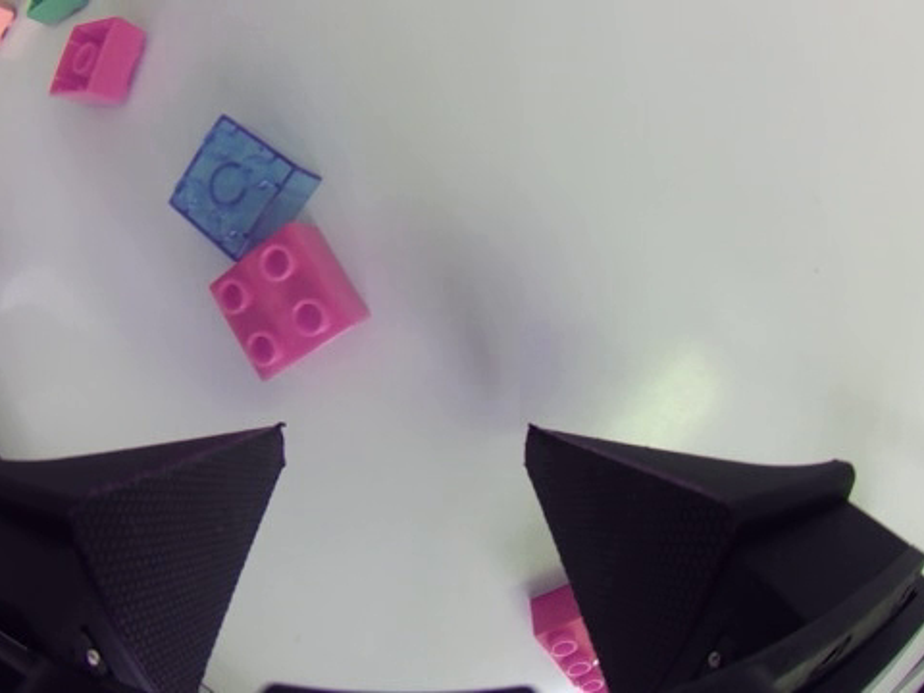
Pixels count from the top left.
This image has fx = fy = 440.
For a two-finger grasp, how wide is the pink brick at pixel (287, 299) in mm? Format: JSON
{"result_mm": 33}
